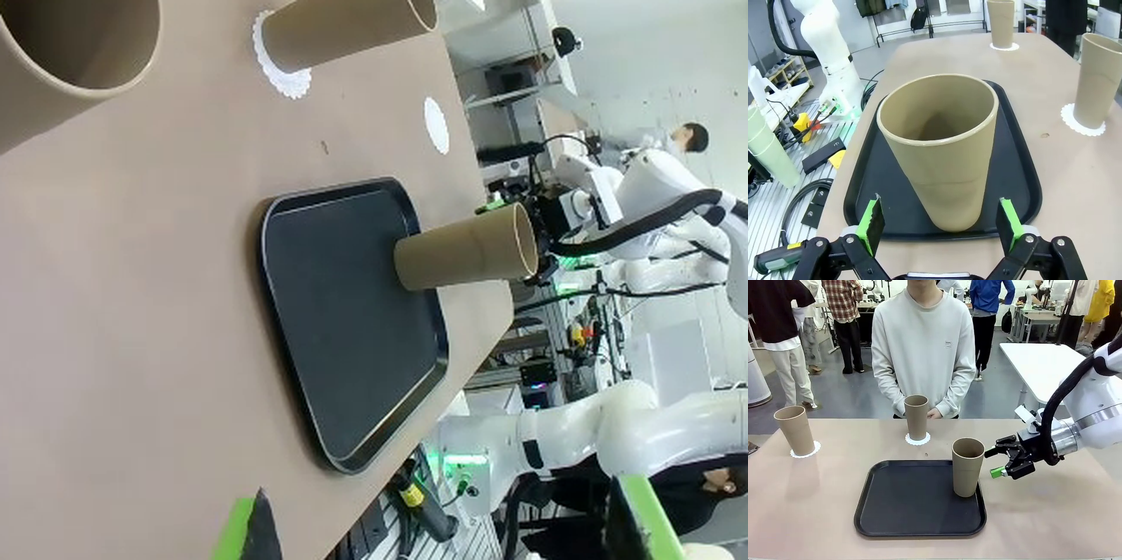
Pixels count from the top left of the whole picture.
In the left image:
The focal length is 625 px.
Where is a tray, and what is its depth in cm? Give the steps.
Pixel: (348, 322)
Edge pixels: (323, 191), (390, 439)
Apparent span = √((390 − 323)² + (439 − 191)²) = 257 px
Actual span ≈ 26.1 cm
Distance from the camera = focal length × actual span / apparent span = 625 × 26.1 / 257 = 63.5 cm
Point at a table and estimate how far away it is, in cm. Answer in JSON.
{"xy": [105, 365], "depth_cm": 33.9}
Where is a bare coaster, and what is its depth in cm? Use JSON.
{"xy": [437, 126], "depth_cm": 100.0}
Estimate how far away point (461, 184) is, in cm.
105.4
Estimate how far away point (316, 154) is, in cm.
62.4
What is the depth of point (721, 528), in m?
3.799
